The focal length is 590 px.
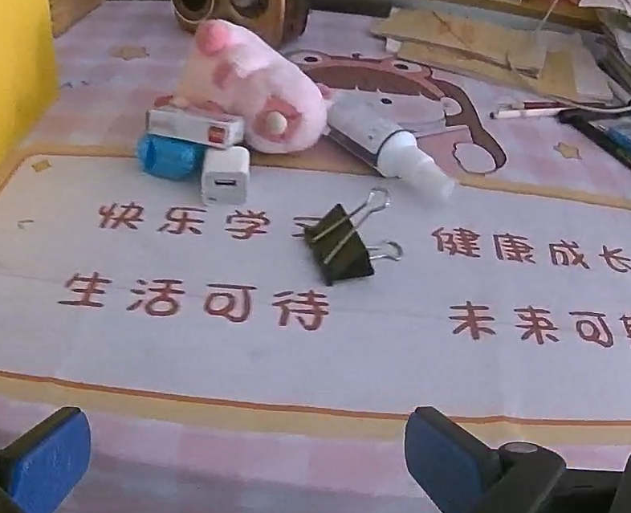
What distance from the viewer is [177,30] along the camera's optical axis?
22.91 inches

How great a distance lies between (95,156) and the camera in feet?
1.260

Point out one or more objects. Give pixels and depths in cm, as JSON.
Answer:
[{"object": "pink checked tablecloth", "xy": [348, 463], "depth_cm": 23.2}]

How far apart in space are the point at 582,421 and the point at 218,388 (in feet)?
0.557

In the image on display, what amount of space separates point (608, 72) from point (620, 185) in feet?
0.818

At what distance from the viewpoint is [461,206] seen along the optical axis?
376 millimetres

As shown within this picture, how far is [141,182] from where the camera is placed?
0.364 metres

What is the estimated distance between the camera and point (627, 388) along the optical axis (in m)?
0.272

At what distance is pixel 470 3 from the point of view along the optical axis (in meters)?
0.673

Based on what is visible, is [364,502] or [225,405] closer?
[364,502]

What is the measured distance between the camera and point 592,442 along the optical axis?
0.810 feet

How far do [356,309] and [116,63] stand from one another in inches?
14.05

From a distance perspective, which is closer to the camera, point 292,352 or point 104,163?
point 292,352

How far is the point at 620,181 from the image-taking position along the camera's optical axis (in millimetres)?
431

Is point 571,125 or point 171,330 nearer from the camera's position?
point 171,330

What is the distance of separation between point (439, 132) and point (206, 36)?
0.637ft

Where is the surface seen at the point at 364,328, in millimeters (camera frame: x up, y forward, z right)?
(-35, 289, 24)

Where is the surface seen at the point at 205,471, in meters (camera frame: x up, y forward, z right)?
(-0.085, 0.224, -0.042)
